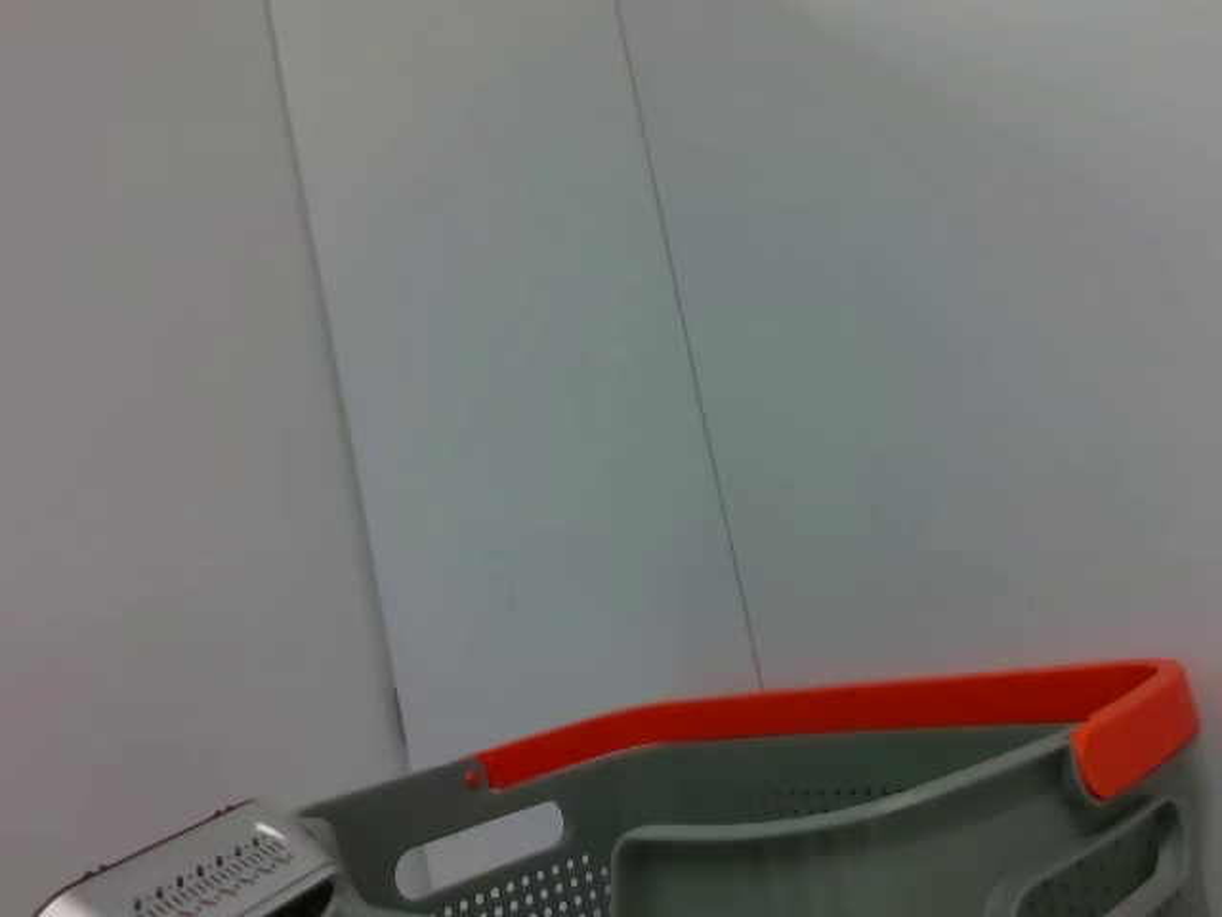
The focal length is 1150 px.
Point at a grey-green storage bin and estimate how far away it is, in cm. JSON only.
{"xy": [1007, 793], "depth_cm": 36.8}
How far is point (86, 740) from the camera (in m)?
0.817
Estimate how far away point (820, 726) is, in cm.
62.5
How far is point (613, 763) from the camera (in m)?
0.698
